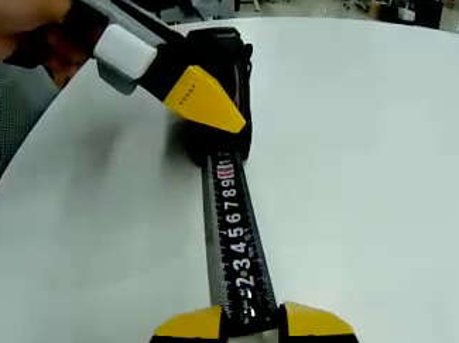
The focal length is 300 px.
Estimate the tape measure at <237, 264>'s real width, not how big it looks in the image. Answer in inches. 1.1
How far off is the tape measure at <237, 264> from whoever took this picture? Answer in inches. 5.5
